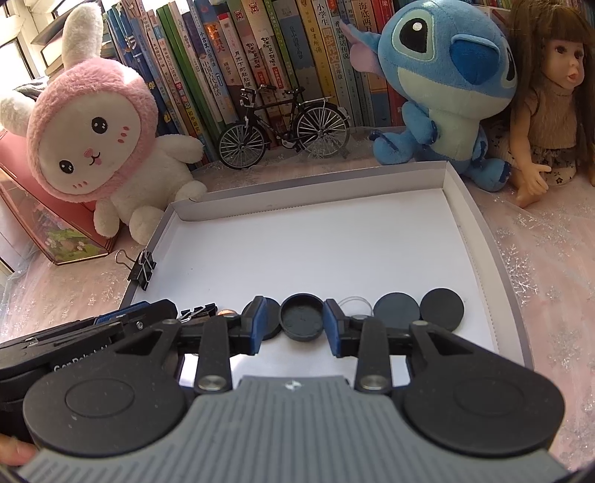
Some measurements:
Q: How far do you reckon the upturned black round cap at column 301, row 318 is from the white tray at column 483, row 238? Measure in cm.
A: 14.8 centimeters
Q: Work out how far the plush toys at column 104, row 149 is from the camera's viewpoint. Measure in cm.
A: 21.8 centimeters
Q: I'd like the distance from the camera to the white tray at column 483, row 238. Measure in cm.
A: 17.3 centimeters
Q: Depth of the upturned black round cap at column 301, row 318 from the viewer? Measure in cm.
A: 18.8 centimeters
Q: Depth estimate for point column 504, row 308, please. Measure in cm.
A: 14.1 centimeters
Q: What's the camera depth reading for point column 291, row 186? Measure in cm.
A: 26.9 centimeters
